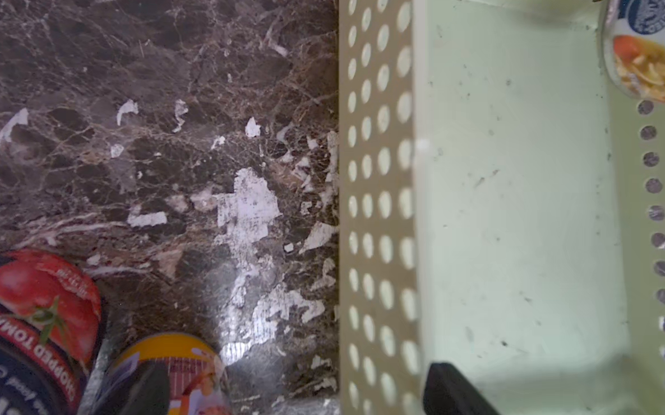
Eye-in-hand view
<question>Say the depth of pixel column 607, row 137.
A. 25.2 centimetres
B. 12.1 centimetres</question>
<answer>A</answer>
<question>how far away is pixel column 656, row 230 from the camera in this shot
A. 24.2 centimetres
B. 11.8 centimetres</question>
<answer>A</answer>
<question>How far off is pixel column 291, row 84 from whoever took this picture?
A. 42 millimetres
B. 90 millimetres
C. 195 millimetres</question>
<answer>C</answer>
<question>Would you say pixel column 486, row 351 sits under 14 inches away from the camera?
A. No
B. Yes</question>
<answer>B</answer>
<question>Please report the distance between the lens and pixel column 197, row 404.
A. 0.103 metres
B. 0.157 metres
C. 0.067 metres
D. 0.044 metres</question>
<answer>B</answer>
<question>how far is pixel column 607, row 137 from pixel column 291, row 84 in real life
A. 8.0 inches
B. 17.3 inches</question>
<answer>A</answer>
